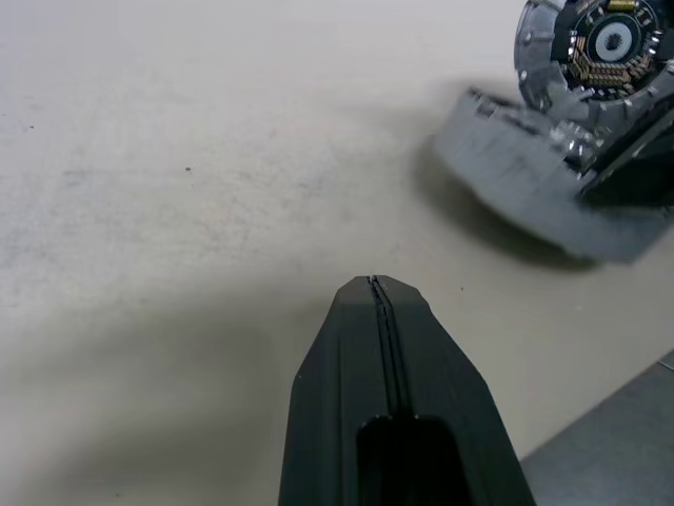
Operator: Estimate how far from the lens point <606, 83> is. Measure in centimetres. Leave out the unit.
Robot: 14.6
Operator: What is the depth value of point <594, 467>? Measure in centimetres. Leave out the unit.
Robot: 12.3
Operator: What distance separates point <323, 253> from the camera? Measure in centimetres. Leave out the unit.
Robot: 15.7
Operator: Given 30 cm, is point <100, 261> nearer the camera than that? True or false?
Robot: true
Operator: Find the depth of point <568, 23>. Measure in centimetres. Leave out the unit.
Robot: 15.2
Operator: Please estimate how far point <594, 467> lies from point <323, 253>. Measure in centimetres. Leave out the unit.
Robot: 11.0
